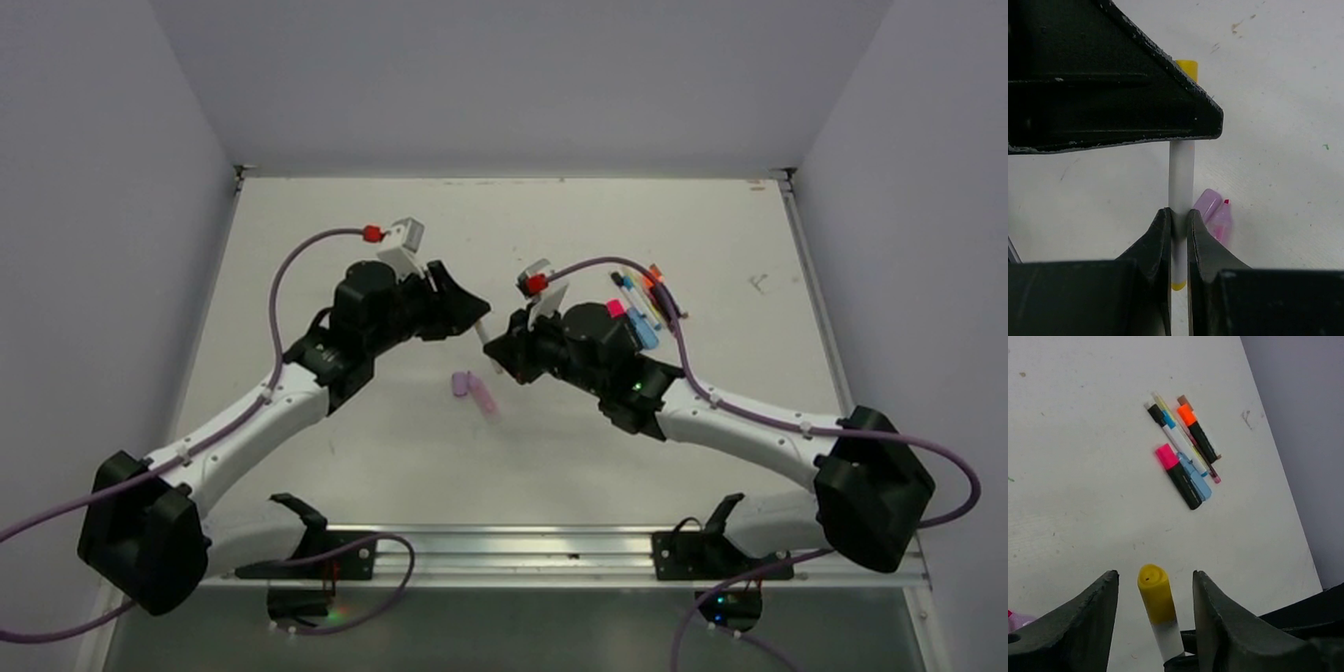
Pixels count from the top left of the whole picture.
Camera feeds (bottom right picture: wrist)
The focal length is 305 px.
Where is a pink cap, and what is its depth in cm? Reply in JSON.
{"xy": [1167, 457], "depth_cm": 43.6}
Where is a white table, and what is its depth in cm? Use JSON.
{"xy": [1038, 453], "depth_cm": 32.6}
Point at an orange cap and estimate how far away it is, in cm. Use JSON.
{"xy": [1187, 414], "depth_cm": 48.5}
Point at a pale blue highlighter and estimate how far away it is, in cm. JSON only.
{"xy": [1196, 480], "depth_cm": 46.9}
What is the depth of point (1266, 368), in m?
0.728
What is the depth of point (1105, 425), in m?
0.393
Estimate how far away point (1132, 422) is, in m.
0.423
